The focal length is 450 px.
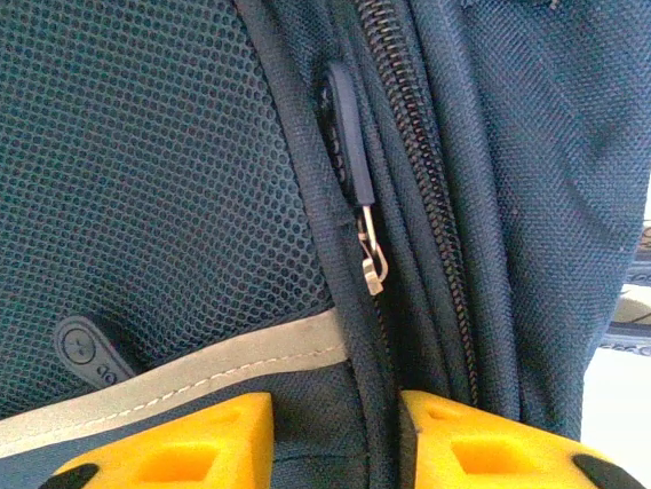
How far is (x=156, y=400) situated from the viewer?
8.9 centimetres

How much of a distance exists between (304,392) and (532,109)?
0.222 ft

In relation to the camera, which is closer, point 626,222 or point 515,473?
point 515,473

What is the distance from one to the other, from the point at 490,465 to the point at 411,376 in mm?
25

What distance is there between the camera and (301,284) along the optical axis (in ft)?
0.262

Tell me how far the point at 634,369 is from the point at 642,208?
51 millimetres

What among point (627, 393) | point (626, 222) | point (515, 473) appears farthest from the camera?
point (627, 393)

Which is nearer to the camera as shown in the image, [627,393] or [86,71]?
[86,71]

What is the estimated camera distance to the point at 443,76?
75 millimetres

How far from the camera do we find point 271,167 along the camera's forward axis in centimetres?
7.7

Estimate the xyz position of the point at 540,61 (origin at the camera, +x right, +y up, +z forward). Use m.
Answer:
(0.039, 0.033, 0.081)

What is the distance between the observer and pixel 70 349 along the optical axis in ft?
0.303

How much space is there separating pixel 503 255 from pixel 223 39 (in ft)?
0.206

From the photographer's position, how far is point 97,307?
9.4 centimetres

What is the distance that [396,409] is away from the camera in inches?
3.36

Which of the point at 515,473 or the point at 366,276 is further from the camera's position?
the point at 366,276

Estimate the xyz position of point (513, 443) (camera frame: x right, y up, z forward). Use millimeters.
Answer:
(29, -31, 68)

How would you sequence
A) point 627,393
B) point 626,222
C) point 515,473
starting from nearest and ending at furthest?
point 515,473 → point 626,222 → point 627,393

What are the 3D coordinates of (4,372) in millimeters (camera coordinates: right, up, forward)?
(-72, -29, 98)

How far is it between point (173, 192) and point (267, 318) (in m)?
0.030

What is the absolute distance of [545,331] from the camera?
0.085 m

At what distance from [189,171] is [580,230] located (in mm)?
73

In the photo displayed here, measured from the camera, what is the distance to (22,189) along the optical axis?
0.088 m
